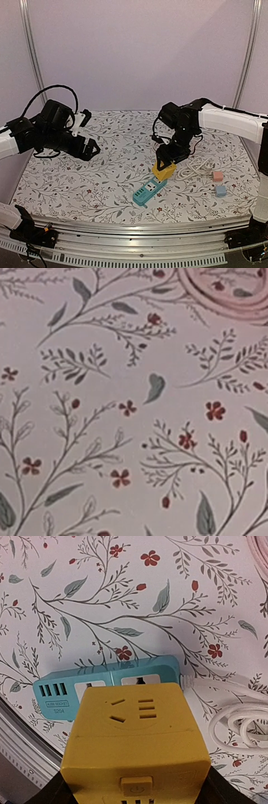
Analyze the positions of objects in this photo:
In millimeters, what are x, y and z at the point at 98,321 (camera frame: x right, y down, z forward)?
(-29, -66, 375)

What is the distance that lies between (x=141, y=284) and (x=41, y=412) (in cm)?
15.0

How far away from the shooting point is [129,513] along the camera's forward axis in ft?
1.011

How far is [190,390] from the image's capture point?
1.180ft

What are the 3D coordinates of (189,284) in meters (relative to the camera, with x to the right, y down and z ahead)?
(0.049, -0.105, 0.402)

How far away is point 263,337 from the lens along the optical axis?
15.63 inches

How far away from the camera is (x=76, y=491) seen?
30.9cm

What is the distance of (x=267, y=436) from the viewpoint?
353mm

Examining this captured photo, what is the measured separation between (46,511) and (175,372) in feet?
0.484

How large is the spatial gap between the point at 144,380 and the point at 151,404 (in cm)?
2.0

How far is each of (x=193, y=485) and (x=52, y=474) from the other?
3.95 inches

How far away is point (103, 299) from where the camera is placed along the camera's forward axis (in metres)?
0.386

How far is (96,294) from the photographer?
38.8 centimetres

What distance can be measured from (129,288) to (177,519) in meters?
0.201

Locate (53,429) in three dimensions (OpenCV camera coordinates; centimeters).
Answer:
(-5.8, 2.0, 32.7)

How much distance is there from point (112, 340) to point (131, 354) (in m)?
0.019

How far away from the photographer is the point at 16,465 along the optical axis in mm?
311

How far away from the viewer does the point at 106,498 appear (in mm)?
310
